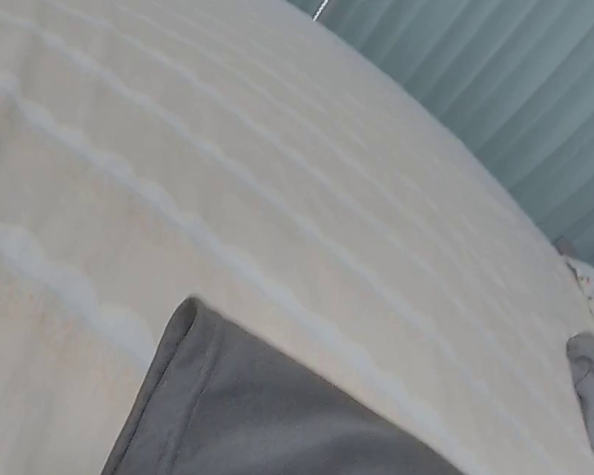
(1) Length of the straight line joining pixel (55, 38) and pixel (397, 138)? Give it in cm. Round it. Tell me briefly.
Solution: Somewhere around 50 centimeters.
(2) Estimate depth: pixel (55, 38). Give it in cm. Round it. Tell me briefly.
Solution: 24 centimeters.
(3) Where along the depth axis is pixel (368, 243), counting from the camera? Give it in cm. Round it. Tell me briefly.
Solution: Roughly 31 centimeters from the viewpoint.
(4) What depth would a depth sensor at the camera report for pixel (17, 296)? Give it in cm. Round it. Tell me briefly.
Solution: Roughly 11 centimeters.
